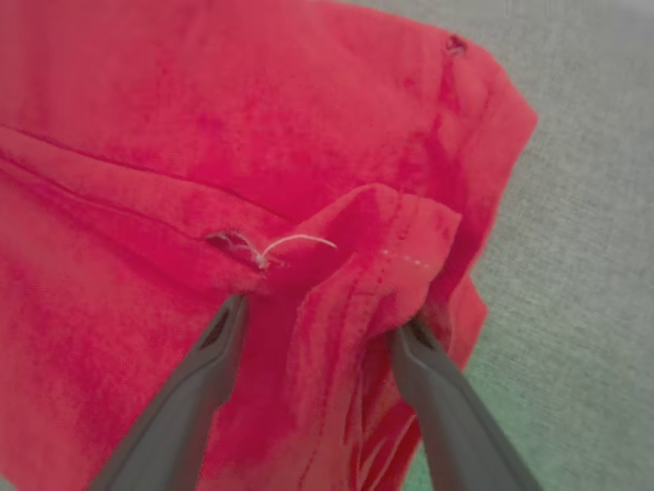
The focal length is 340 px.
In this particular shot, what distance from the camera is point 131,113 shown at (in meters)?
0.126

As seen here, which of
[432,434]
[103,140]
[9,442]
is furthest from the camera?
[103,140]

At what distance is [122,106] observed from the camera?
127 millimetres

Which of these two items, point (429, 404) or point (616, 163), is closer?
point (429, 404)

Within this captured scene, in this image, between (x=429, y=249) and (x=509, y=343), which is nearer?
(x=429, y=249)

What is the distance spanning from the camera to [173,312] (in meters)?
0.105

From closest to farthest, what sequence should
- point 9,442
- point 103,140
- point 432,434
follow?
point 432,434
point 9,442
point 103,140

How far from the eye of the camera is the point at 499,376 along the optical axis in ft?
0.366

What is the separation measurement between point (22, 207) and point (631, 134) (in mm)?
240

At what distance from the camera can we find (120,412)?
99 mm

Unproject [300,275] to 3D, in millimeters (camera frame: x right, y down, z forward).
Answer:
(-8, 9, 101)

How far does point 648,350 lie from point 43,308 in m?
0.205

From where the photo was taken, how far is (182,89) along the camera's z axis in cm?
12.8

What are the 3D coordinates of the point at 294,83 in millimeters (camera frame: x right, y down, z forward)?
(-12, -60, 124)

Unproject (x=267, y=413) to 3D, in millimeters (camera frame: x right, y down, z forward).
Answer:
(-18, 50, 99)

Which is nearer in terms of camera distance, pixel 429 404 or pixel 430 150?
pixel 429 404

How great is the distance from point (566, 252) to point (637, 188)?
44 millimetres

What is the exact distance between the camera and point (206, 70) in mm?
129

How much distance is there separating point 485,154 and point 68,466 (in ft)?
0.534

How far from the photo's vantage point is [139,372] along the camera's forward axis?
10.1cm

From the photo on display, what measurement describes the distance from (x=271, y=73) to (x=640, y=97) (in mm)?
158

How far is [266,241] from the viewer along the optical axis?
4.06 inches

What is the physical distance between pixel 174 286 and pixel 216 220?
0.086 feet
